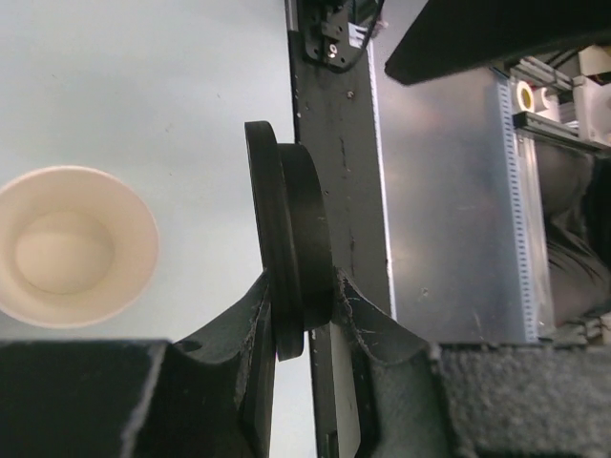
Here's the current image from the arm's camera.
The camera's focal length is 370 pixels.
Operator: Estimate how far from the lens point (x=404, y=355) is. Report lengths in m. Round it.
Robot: ~0.06 m
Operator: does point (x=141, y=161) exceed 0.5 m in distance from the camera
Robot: no
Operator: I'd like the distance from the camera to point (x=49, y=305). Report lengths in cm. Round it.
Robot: ~23 cm
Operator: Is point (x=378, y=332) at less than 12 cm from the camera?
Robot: yes
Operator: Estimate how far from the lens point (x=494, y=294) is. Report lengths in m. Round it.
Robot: ~0.61 m
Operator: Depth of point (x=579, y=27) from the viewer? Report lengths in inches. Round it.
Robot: ~5 in
